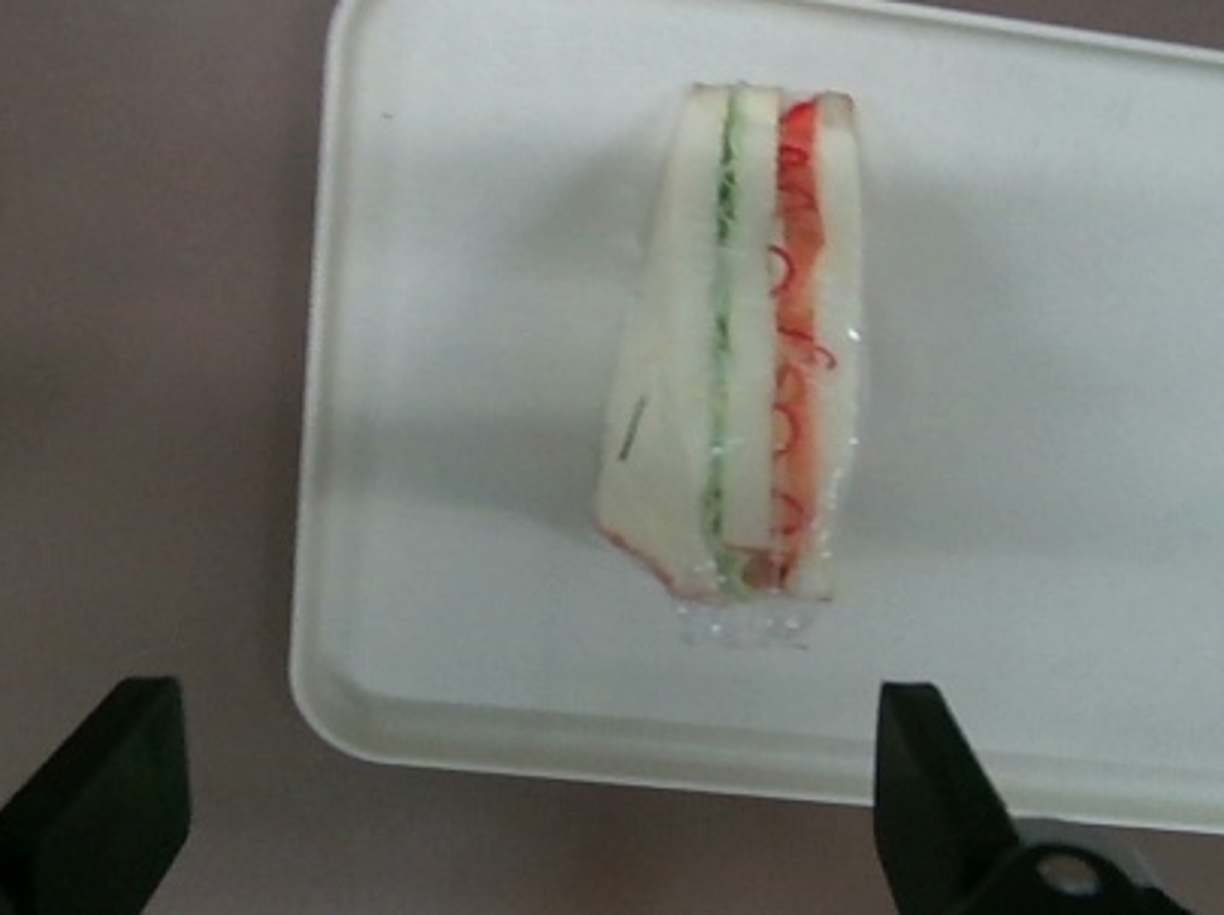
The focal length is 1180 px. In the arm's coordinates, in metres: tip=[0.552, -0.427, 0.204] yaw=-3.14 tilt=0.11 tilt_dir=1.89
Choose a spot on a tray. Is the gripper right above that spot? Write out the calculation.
Tray: at (1213, 306)
Going straight down, the gripper lands at: (559, 313)
Offset right in the image: about 0.205 m
Offset up in the image: about -0.003 m
Image right, in the arm's axes = (cos(yaw), sin(yaw)) = (cos(-3.14), sin(-3.14)) = (-1.000, -0.002)
Image up, in the arm's axes = (-sin(yaw), cos(yaw)) = (0.002, -1.000)
Move = offset right * image right + offset up * image up = 0.205 * (-1.000, -0.002) + (-0.003) * (0.002, -1.000) = (-0.205, 0.003) m
Goal = tip + move = (0.552, -0.427) + (-0.205, 0.003) = (0.347, -0.424) m
Length of the move = sqrt((-0.205)^2 + 0.003^2) = 0.205 m
Lined up (within 0.02 m)? 0.205 >= 0.02, so no
